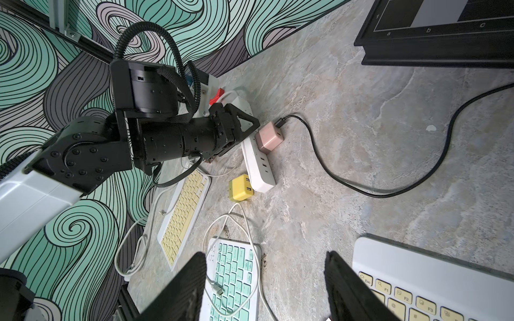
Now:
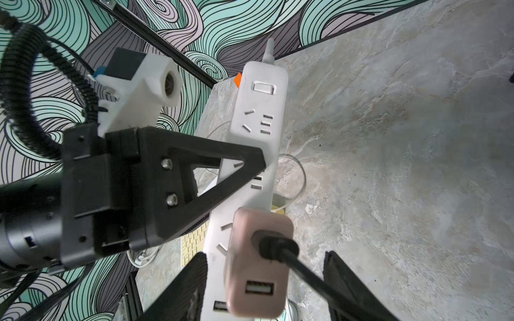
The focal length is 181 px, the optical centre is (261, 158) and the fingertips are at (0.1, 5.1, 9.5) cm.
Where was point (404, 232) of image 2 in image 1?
[317, 170]
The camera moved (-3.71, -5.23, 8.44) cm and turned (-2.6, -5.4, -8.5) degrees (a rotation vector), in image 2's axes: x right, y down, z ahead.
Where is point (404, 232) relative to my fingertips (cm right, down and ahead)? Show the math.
Match in image 1: (317, 170)
Lens distortion: small
Without the rotation = (317, 170) rotated by (2.6, 5.4, 8.5) degrees = (334, 172)
Disparity in x = 334 - 404 = -70 px
Pixels from centre = 334 - 261 = 73 px
Depth = (focal length × move right - pixels from centre × move ahead) / disparity = (181 × (-3.71) - 73 × 8.44) / (-70) = (-671.51 - 616.12) / (-70) = -1287.63 / (-70) = 18.4 cm
Right of the camera ≈ 14.6 cm
Down from the camera ≈ 7.0 cm
Offset = (right, down, depth) - fingertips = (14.6, 7.0, 18.4) - (0.1, 5.1, 9.5) = (14.5, 1.9, 8.9) cm
Would closing now pinch that exact spot? no
